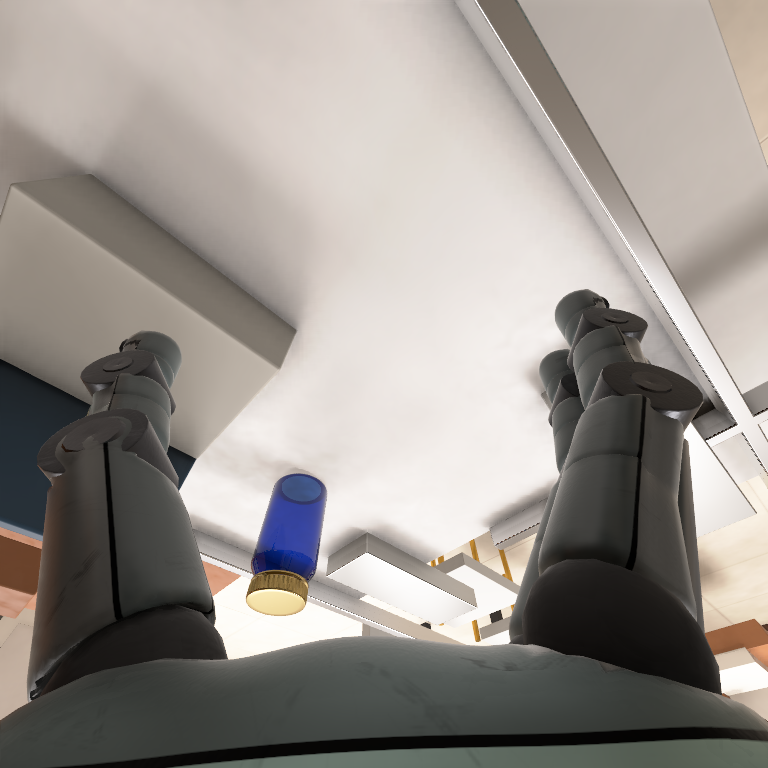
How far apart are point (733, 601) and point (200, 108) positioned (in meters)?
3.91

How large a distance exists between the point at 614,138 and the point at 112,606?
393mm

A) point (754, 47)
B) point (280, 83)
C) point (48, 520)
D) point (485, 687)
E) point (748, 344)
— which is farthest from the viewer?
point (754, 47)

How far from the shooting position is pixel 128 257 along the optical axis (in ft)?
0.66

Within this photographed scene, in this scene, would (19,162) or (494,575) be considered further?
(494,575)

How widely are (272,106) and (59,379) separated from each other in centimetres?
22.5

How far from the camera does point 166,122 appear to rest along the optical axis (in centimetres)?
20.9

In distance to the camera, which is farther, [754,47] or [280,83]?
[754,47]

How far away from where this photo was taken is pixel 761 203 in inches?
12.17

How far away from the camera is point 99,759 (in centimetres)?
2.7

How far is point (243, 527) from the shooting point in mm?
441

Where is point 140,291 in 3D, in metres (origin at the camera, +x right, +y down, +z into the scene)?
(-0.142, -0.054, 0.206)

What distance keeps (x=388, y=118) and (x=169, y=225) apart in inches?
6.32

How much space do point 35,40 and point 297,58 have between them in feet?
0.46

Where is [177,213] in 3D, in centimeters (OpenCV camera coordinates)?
(-13.9, -11.5, 23.6)

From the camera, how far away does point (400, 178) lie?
0.23 m

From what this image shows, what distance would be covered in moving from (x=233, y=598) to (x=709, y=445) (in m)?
2.87

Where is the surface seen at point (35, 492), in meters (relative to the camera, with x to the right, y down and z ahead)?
(-0.197, 0.061, 0.199)

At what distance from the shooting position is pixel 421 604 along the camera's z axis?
0.50 metres

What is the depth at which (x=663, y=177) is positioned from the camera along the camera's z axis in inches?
11.69

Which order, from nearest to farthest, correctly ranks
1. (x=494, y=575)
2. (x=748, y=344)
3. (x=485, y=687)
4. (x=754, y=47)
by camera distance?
1. (x=485, y=687)
2. (x=748, y=344)
3. (x=754, y=47)
4. (x=494, y=575)

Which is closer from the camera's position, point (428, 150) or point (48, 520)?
point (48, 520)

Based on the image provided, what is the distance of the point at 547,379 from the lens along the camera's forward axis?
0.414 ft
